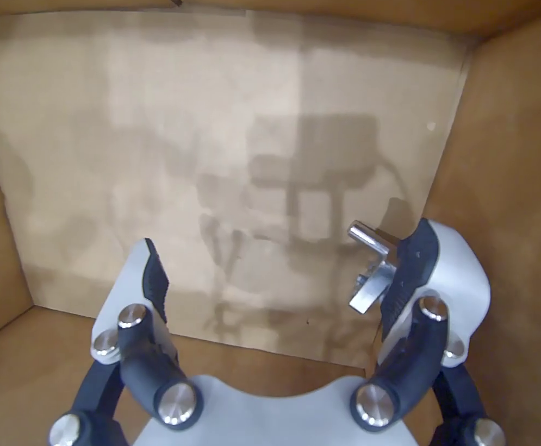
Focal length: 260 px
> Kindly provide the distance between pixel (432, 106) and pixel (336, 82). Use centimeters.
About 5.2 centimetres.
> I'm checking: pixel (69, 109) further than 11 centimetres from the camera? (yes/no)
yes
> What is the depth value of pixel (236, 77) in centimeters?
Roughly 13.7 centimetres from the viewpoint.
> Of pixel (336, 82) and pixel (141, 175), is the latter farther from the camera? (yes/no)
yes
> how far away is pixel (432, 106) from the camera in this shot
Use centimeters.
It's roughly 12.5 centimetres from the lens.
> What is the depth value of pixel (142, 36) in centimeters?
13.6 centimetres or so.
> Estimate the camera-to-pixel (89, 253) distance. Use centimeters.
It's roughly 19.7 centimetres from the lens.
